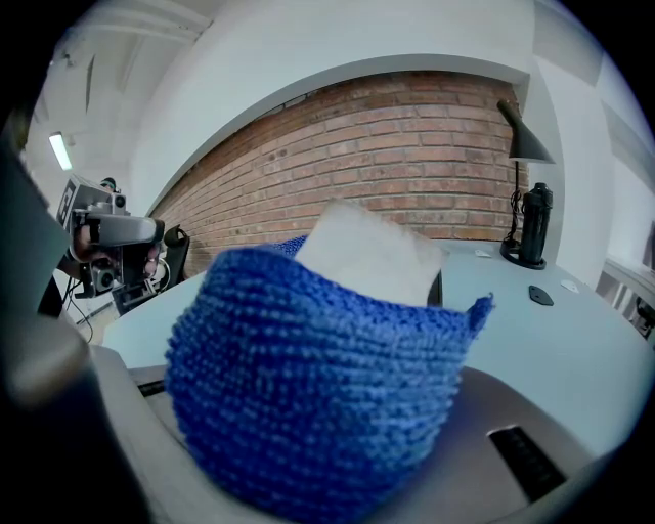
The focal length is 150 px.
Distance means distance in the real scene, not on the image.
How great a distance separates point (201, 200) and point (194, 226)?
0.308 metres

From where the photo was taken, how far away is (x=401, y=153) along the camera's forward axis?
0.474 metres

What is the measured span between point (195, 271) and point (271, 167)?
60.70 inches

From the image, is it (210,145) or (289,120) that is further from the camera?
(210,145)

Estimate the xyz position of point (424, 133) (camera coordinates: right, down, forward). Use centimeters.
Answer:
(35.5, -46.3, 41.5)

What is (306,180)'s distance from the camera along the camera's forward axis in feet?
2.135

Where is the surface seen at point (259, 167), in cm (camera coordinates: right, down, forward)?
(-36.0, -49.4, 71.3)

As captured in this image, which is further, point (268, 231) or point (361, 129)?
point (268, 231)

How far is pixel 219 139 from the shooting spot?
0.666 metres

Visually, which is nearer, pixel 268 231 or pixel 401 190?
pixel 401 190

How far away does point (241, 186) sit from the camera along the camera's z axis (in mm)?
800

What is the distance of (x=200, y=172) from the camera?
90.4 centimetres

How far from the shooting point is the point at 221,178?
0.838 metres

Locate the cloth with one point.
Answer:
(307, 389)

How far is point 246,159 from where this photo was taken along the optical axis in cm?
72.3

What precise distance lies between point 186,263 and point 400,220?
87.39 inches

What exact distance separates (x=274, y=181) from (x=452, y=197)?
0.790m

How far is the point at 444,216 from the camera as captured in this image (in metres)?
0.494
